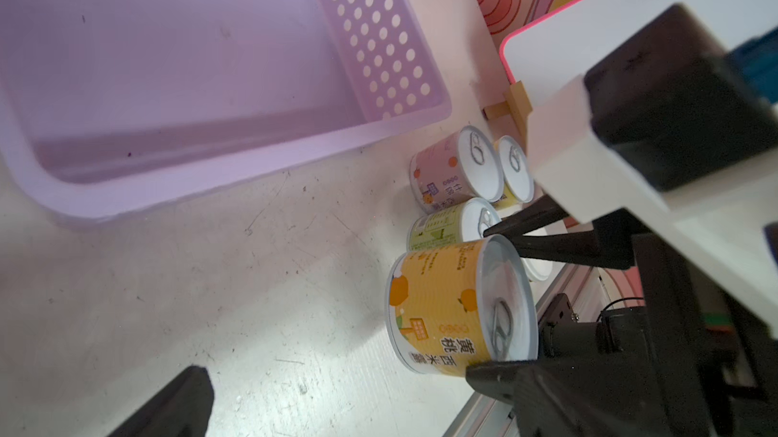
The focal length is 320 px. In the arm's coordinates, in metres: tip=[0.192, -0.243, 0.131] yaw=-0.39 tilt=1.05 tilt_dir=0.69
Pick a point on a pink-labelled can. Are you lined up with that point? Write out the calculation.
Pink-labelled can: pixel (454, 171)
Where the gripper would land if lowered straight down: (227, 369)
Error right in the picture ≈ 0.162 m
Error up in the picture ≈ 0.149 m
Picture right, in the arm's axes = (cos(yaw), sin(yaw)) = (cos(-0.39), sin(-0.39)) = (0.925, -0.380)
Picture up, in the arm's axes = (-sin(yaw), cos(yaw)) = (0.380, 0.925)
Move = error right × picture right + error up × picture up = 0.162 × (0.925, -0.380) + 0.149 × (0.380, 0.925) = (0.206, 0.076) m
New position = tip + move = (0.192, -0.243) + (0.206, 0.076) = (0.398, -0.167) m
Length of the move = √(0.206² + 0.076²) = 0.220 m
Lined up (within 0.02 m)? 0.220 ≥ 0.02, so no
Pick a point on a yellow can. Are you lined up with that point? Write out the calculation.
Yellow can: pixel (461, 309)
Where the gripper would land if lowered straight down: (227, 369)
Error right in the picture ≈ 0.091 m
Error up in the picture ≈ 0.028 m
Picture right, in the arm's axes = (cos(yaw), sin(yaw)) = (cos(-0.39), sin(-0.39)) = (0.925, -0.380)
Picture up, in the arm's axes = (-sin(yaw), cos(yaw)) = (0.380, 0.925)
Move = error right × picture right + error up × picture up = 0.091 × (0.925, -0.380) + 0.028 × (0.380, 0.925) = (0.095, -0.009) m
New position = tip + move = (0.192, -0.243) + (0.095, -0.009) = (0.287, -0.252) m
Length of the move = √(0.095² + (-0.009)²) = 0.095 m
Lined up (within 0.02 m)? 0.095 ≥ 0.02, so no
